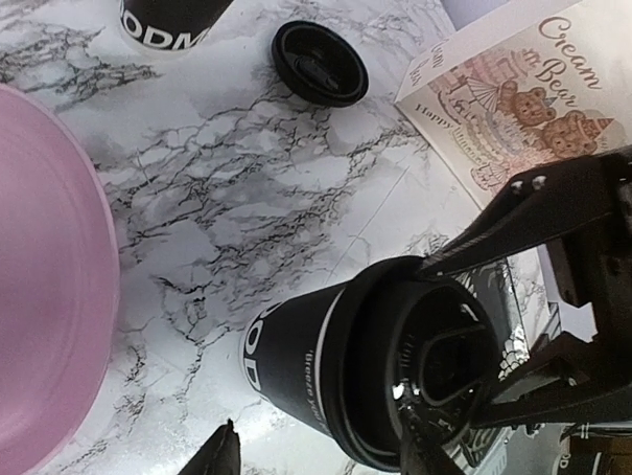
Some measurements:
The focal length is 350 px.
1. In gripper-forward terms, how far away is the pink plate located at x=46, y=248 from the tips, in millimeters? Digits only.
68
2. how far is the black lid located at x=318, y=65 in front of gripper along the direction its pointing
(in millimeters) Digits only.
257
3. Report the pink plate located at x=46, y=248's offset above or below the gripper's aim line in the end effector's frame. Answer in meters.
up: 0.032
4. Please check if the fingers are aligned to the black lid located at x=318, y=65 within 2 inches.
nope
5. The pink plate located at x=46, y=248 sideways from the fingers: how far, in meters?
left: 0.137
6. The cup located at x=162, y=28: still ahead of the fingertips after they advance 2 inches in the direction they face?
yep
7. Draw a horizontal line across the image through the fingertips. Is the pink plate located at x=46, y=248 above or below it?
above
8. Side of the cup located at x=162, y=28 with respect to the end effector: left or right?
left
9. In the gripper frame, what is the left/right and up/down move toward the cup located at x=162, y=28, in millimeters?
left: 93 / up: 142
